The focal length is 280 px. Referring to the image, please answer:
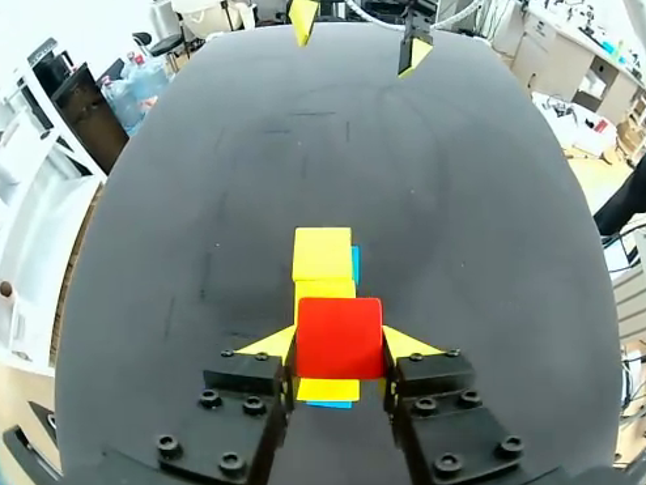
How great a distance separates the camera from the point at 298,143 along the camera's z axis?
0.306 metres

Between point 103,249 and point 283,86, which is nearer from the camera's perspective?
point 103,249

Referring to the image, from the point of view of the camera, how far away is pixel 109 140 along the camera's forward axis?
1258mm

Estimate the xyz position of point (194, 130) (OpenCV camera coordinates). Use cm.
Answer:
(-18.3, -15.4, 33.3)

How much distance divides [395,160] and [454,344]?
19.9cm

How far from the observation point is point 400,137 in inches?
11.85

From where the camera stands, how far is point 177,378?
0.198m

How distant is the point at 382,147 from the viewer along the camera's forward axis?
0.296 meters

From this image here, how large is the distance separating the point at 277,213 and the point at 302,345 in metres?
0.184

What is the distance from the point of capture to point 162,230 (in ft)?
0.867

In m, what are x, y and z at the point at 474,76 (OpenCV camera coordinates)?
(0.265, -0.291, 0.367)

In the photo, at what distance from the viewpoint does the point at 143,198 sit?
0.287 meters

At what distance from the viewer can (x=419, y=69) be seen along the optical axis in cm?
37.3

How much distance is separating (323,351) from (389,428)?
0.142 m

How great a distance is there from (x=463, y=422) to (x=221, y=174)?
1.014 feet

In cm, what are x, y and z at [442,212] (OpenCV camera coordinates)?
(11.9, -2.9, 25.4)

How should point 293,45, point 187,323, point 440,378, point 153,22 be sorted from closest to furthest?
point 440,378
point 187,323
point 293,45
point 153,22

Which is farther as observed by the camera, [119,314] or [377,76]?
[377,76]

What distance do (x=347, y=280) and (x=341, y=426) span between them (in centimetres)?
13.1

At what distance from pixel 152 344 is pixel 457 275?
290 mm

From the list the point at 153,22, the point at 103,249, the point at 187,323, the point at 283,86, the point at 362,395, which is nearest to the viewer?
the point at 362,395

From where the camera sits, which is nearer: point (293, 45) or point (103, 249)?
point (103, 249)

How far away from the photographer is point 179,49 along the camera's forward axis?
1559mm
